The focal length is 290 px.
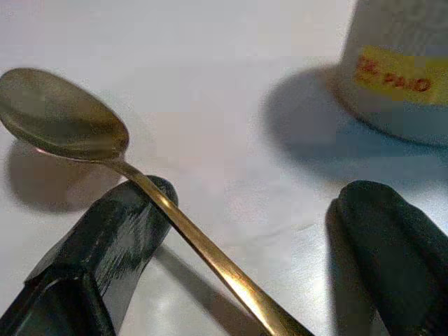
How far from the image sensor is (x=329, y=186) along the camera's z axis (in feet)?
0.35

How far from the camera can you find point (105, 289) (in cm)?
6.2

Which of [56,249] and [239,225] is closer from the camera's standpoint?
[56,249]

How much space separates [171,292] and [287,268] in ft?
0.12

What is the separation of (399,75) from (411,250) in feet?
0.22

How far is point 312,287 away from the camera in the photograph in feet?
0.29

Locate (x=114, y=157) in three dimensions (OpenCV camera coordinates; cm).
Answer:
(-4.2, -0.4, 10.6)

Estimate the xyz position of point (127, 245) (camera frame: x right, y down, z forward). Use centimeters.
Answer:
(-2.5, 2.0, 7.1)

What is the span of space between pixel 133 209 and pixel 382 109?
0.10 metres

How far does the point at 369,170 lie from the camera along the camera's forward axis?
0.364ft

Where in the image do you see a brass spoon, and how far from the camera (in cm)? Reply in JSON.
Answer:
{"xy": [105, 150], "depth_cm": 10.7}

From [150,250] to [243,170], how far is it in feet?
0.15

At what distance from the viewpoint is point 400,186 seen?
10.6cm

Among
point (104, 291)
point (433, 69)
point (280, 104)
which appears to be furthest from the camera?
point (280, 104)

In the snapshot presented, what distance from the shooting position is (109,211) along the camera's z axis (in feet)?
0.23

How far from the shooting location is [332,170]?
0.11m

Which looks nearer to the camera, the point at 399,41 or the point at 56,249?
the point at 56,249

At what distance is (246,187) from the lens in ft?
0.36
